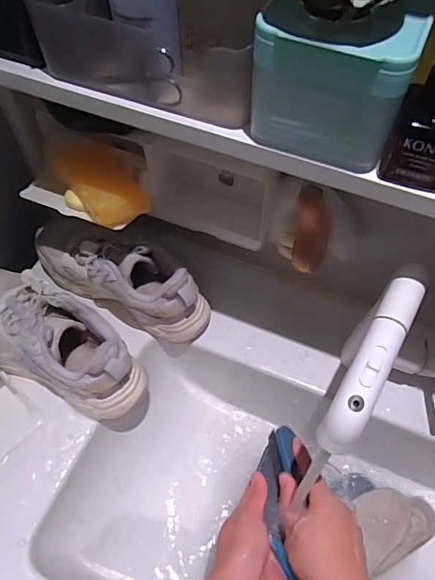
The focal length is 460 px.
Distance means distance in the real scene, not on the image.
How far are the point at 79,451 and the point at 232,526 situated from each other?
0.657ft

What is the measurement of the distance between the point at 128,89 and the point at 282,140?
124 millimetres

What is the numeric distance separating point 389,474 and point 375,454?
0.031 metres

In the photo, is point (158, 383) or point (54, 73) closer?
point (54, 73)

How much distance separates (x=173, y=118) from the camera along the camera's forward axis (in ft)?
1.140

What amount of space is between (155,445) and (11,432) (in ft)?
0.587

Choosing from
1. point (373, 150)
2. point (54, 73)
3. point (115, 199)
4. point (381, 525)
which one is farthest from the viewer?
point (381, 525)

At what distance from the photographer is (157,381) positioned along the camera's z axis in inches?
24.35

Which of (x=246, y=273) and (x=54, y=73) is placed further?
(x=246, y=273)

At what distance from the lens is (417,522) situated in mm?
556

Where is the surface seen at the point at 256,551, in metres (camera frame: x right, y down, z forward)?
(0.032, 0.219, 0.370)

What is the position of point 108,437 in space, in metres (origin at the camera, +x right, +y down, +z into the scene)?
(-0.134, 0.181, 0.557)

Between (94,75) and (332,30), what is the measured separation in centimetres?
17.9

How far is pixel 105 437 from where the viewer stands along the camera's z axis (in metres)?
0.554

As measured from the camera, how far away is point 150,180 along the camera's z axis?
48.3 centimetres

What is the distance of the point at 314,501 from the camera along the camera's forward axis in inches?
16.30

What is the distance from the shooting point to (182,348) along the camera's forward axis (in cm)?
58.5

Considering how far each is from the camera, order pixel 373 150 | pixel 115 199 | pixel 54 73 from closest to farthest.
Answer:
pixel 373 150
pixel 54 73
pixel 115 199

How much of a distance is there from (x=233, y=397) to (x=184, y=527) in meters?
0.174

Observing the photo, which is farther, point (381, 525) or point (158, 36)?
point (381, 525)

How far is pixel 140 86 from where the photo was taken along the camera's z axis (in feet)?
1.108

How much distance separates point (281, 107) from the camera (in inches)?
11.54

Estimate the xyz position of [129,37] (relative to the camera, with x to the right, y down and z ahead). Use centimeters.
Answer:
(-5.8, -16.7, 31.4)
